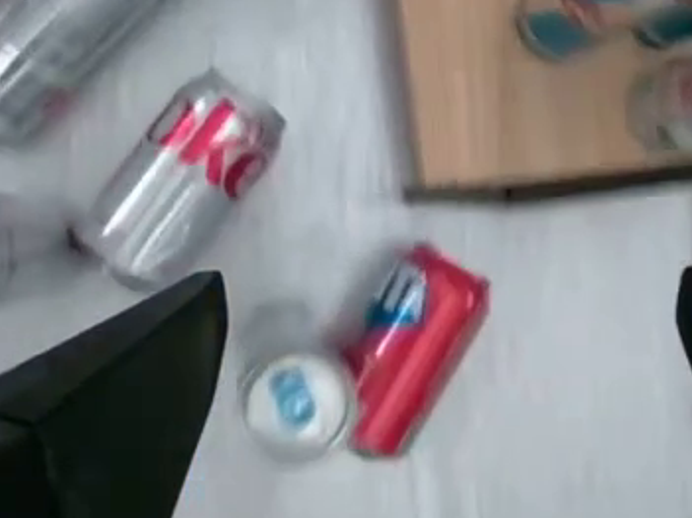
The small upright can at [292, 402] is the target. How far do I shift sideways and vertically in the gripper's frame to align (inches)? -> left: 2.1, down: 4.9
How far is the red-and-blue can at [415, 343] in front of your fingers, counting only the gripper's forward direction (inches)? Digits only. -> 8.5
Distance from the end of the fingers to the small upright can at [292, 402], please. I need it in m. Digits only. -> 0.192
